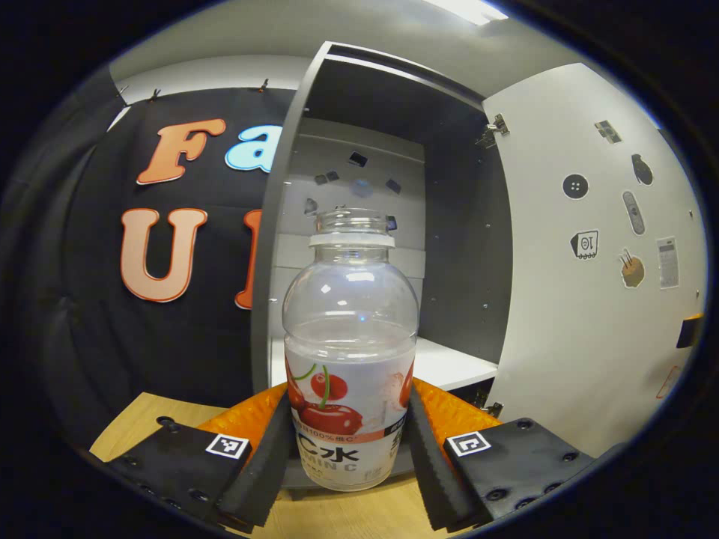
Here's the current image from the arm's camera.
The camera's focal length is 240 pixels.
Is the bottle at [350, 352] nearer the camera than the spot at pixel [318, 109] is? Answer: Yes.
